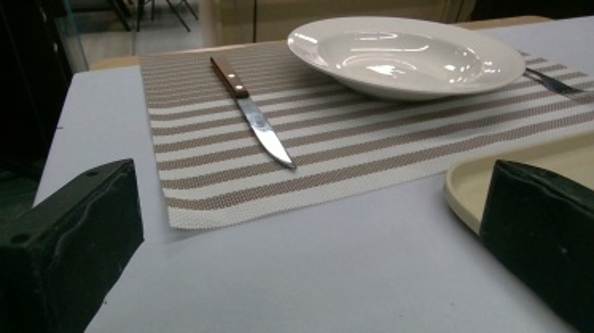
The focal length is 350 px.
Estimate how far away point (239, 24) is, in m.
1.51
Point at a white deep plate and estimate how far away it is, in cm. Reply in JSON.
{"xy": [406, 56], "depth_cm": 38.2}
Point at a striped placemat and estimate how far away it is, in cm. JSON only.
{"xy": [207, 142], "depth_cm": 25.2}
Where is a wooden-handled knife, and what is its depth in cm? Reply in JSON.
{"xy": [252, 110], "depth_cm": 28.6}
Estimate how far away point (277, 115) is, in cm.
28.7
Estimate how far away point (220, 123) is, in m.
0.27
